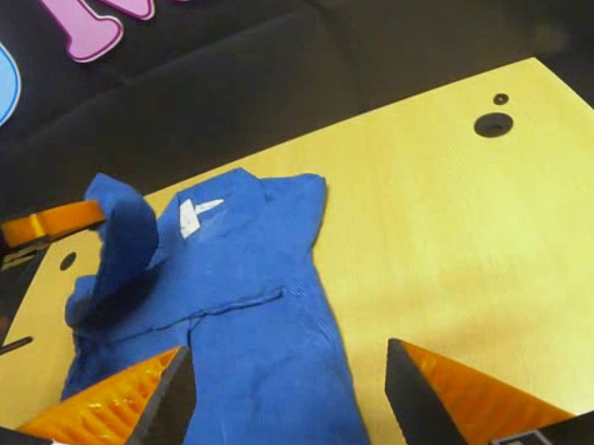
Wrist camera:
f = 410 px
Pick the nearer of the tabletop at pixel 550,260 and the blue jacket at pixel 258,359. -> the tabletop
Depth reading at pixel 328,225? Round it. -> 51 cm
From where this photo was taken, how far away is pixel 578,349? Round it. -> 26 cm
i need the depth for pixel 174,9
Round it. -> 47 cm
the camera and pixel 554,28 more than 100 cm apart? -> no
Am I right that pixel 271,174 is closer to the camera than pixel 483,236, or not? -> no
